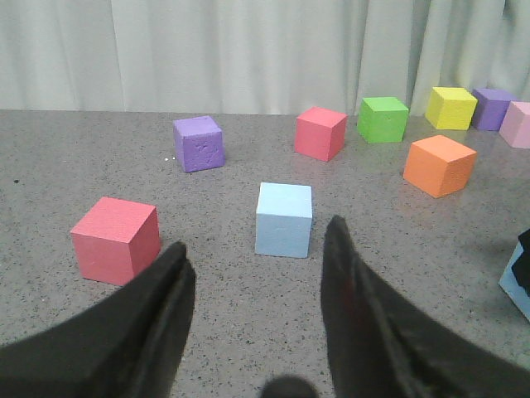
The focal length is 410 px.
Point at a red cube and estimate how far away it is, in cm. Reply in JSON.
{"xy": [117, 238], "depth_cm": 38.0}
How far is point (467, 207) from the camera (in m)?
0.546
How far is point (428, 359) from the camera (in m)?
0.067
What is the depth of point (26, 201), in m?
0.527
